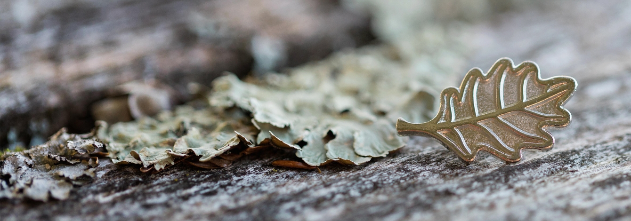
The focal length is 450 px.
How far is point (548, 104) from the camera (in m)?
0.059
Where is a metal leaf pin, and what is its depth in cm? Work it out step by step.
Location: (498, 112)
Edges: (399, 133), (575, 89)
Size in pixels = √((575 − 399)² + (133 − 89)²) = 181 px
Physical size ≈ 2.4 cm
Depth = focal length × physical size / size in pixels = 450 × 2.4 / 181 = 6.0 cm
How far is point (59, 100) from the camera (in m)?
0.082
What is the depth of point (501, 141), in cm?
5.9
